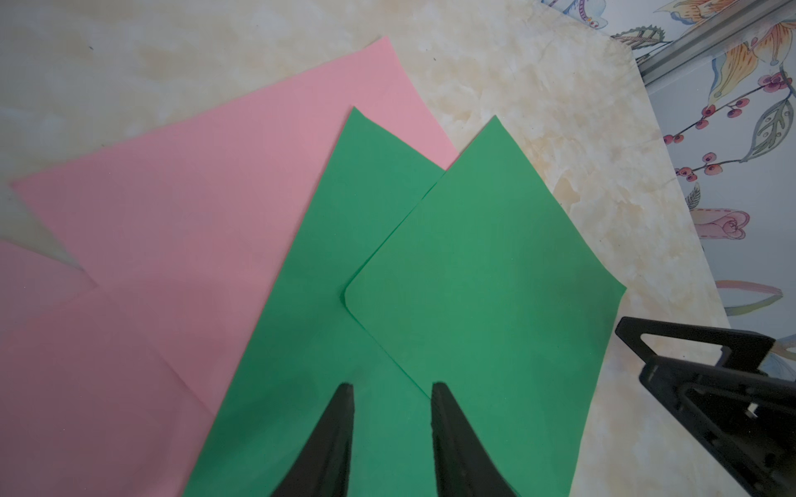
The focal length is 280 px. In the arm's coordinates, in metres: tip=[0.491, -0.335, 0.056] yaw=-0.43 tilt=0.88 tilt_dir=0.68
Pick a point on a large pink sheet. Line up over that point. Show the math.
Large pink sheet: at (216, 193)
Where the gripper would land: (353, 381)
Offset right in the image: about -0.066 m
Offset up in the image: about 0.074 m
Image right, in the arm's axes = (cos(yaw), sin(yaw)) = (cos(-0.43), sin(-0.43)) = (0.909, -0.417)
Image up, in the arm's axes = (-sin(yaw), cos(yaw)) = (0.417, 0.909)
Move = offset right * image right + offset up * image up = -0.066 * (0.909, -0.417) + 0.074 * (0.417, 0.909) = (-0.029, 0.095) m
Goal = tip + move = (0.491, -0.335) + (-0.029, 0.095) = (0.462, -0.240) m
Distance to move = sqrt((-0.029)^2 + 0.095^2) = 0.099 m
Lined up before the move (within 0.02 m)? 0.099 >= 0.02, so no
